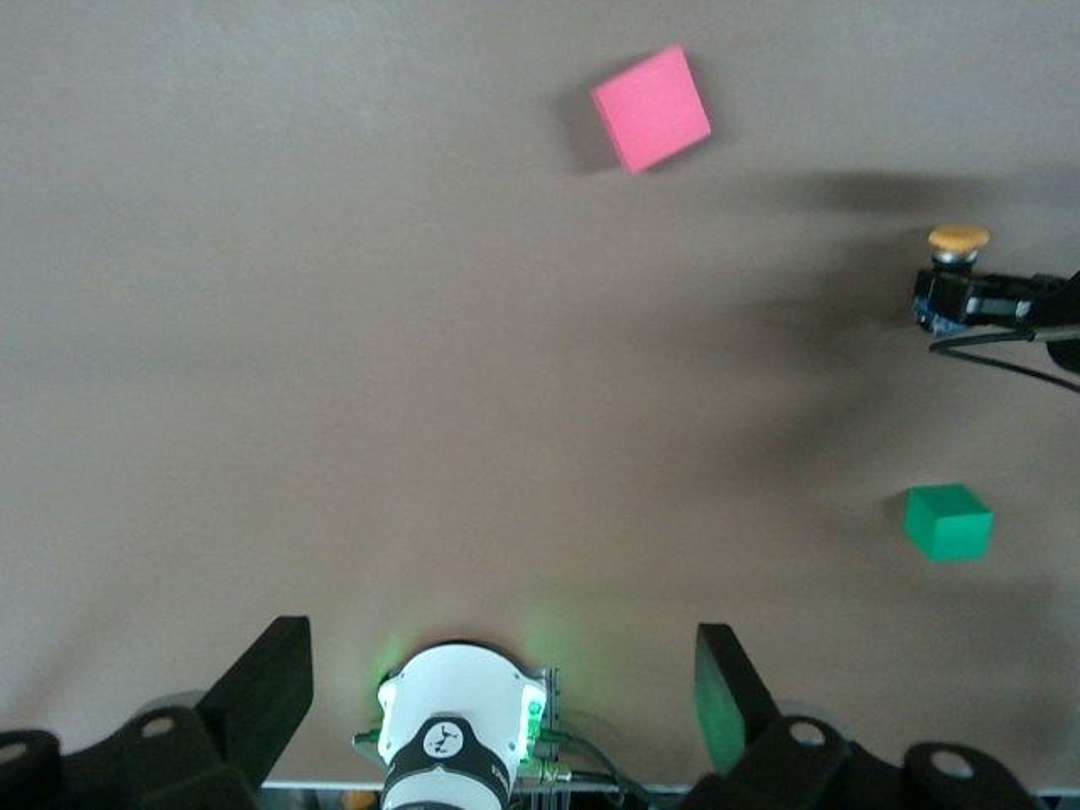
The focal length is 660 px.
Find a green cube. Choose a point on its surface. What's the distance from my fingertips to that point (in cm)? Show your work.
Where the fingertips would meet: at (504, 659), depth: about 16.4 cm
Green cube: at (950, 522), depth: about 58.1 cm
Forward = object depth - fingertip depth = 58.1 - 16.4 = 41.7 cm
Right of the fingertips: about 37.4 cm
Down from the fingertips: about 3.6 cm
Straight-line distance = sqrt(forward^2 + right^2 + down^2) = sqrt(41.7^2 + 37.4^2 + 3.6^2) = 56.1 cm
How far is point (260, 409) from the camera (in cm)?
59.4
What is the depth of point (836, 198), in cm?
50.9
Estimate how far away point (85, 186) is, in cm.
51.1
